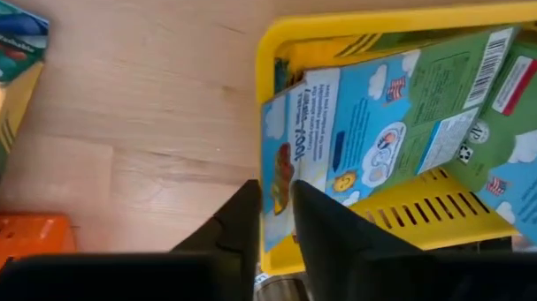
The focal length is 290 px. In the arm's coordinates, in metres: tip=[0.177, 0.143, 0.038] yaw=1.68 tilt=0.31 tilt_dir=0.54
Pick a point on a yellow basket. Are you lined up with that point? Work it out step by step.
Yellow basket: pixel (359, 26)
Going straight down, the gripper lands at: (280, 193)
Error right in the picture: about 0.022 m
Error up in the picture: about 0.058 m
Picture right, in the arm's axes = (cos(yaw), sin(yaw)) = (cos(1.68), sin(1.68)) = (-0.109, 0.994)
Picture up, in the arm's axes = (-sin(yaw), cos(yaw)) = (-0.994, -0.109)
Move = error right * picture right + error up * picture up = 0.022 * (-0.109, 0.994) + 0.058 * (-0.994, -0.109) = (-0.060, 0.016) m
New position = tip + move = (0.177, 0.143) + (-0.060, 0.016) = (0.117, 0.159) m
Distance to move = sqrt((-0.060)^2 + 0.016^2) = 0.062 m
Lined up (within 0.02 m)? 0.062 >= 0.02, so no
